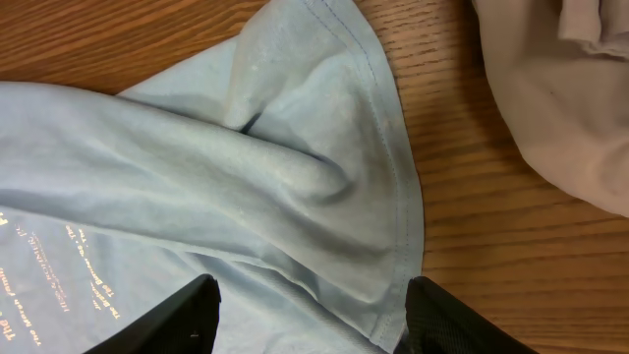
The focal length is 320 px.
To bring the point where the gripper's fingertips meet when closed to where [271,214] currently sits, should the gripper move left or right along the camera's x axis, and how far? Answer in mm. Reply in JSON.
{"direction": "left", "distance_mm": 23}

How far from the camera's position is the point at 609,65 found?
9.4cm

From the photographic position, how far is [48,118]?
8.91 inches

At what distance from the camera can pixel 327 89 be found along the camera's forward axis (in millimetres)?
168

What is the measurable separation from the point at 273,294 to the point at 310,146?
10.9 centimetres

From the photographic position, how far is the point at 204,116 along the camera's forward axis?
203mm

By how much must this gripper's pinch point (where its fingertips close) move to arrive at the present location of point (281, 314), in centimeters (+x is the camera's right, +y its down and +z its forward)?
(-2.1, 6.1, 12.6)

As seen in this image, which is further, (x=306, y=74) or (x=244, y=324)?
(x=244, y=324)

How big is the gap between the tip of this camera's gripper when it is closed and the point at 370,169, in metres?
0.098

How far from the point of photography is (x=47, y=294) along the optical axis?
28.9cm

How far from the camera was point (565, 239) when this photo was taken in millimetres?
161

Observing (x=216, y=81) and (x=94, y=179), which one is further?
(x=94, y=179)

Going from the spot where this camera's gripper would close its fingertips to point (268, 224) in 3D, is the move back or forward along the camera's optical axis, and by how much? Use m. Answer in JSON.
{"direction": "forward", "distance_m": 0.094}

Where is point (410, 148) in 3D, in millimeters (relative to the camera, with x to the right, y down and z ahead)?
(53, -14, 172)

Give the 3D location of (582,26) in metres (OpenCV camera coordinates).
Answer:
(0.066, -0.037, 0.077)

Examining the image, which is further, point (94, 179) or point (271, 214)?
point (94, 179)

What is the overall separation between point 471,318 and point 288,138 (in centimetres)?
13.6

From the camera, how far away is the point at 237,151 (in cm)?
18.3

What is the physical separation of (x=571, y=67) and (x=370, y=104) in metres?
0.086

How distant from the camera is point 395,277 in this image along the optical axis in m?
0.189

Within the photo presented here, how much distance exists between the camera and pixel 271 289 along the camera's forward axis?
8.59 inches

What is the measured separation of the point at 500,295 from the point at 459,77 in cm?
12.2

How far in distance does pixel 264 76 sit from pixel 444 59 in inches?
3.56

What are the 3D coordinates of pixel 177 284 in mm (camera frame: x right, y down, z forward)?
(-102, 83, 242)

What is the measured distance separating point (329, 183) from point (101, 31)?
0.182m
